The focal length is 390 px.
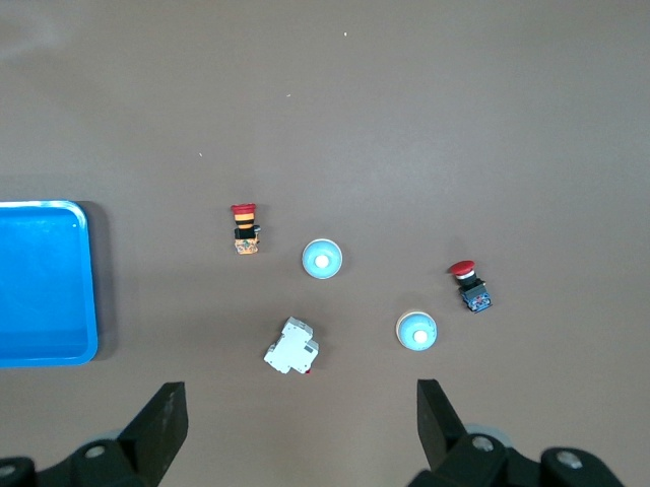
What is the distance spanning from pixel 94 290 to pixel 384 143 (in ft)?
1.739

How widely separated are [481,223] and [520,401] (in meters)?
0.310

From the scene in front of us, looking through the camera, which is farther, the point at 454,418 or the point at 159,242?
the point at 159,242

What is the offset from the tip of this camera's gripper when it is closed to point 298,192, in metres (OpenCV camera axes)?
(-0.036, -0.144, 0.464)

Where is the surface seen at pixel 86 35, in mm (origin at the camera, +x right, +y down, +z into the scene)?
(-373, -327, 604)

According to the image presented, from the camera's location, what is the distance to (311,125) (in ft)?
2.024

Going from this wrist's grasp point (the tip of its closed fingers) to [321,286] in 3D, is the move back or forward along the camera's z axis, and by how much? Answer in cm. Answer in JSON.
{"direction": "forward", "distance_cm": 47.9}

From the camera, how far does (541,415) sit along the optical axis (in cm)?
66.1

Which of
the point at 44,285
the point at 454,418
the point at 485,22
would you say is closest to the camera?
the point at 454,418

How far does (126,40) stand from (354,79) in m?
0.361

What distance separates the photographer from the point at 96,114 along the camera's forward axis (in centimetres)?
61.7

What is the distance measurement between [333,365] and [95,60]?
61.8cm

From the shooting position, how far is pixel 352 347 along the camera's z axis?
2.141ft

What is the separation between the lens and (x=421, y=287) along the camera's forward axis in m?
0.642

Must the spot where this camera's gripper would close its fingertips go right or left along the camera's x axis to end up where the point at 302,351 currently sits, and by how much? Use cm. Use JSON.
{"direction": "left", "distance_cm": 2.8}

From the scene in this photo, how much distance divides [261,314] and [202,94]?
1.187 feet

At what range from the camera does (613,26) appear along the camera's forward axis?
59.6 cm

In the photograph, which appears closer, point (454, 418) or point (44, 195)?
point (454, 418)

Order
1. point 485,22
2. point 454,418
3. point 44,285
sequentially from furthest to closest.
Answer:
point 44,285 > point 485,22 > point 454,418

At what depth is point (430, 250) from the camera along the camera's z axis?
2.084 ft

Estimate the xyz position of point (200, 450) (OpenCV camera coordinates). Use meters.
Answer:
(-0.218, 0.356, 0.672)

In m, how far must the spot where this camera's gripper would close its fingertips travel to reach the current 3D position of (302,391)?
0.532

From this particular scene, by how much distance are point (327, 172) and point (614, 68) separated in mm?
473

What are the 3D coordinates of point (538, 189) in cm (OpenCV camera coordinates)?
(33.7, -8.9, 62.3)

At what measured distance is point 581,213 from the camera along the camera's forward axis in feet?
2.053

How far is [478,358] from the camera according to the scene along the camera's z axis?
0.652 m

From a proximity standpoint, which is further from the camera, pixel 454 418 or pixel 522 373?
pixel 522 373
